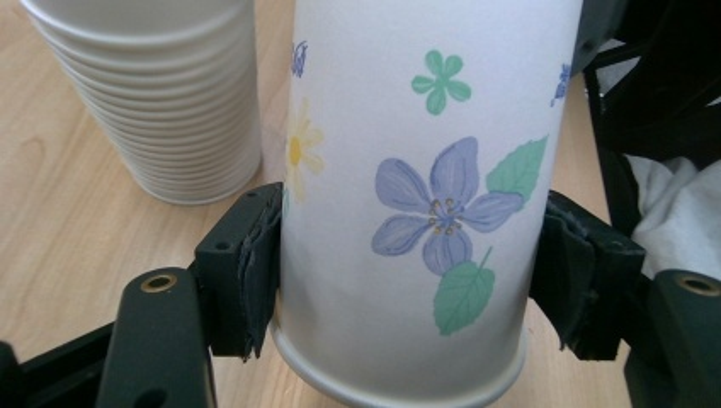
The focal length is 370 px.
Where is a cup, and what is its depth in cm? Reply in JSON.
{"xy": [429, 84], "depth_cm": 6.0}
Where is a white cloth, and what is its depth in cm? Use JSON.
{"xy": [677, 233], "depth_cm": 22.9}
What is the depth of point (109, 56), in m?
0.114
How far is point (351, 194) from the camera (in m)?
0.068
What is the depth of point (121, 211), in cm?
18.9
